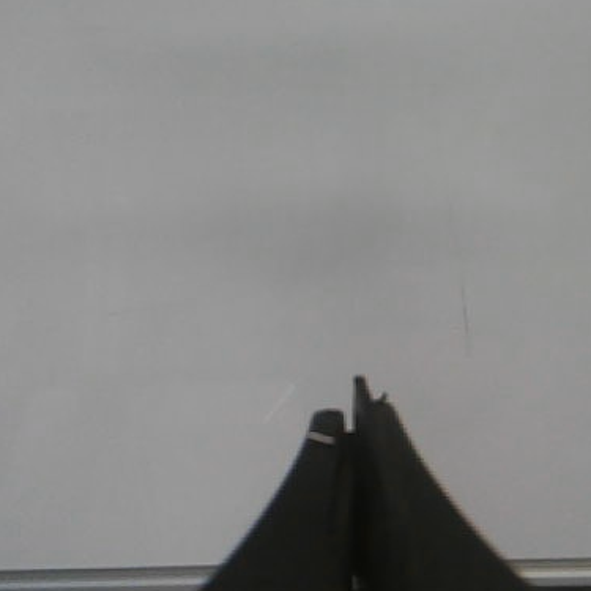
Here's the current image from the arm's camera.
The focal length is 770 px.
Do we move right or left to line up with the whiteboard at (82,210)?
left

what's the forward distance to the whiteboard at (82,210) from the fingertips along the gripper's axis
10.3 in

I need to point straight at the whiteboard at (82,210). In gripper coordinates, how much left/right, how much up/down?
left 5.2 in, down 1.6 in

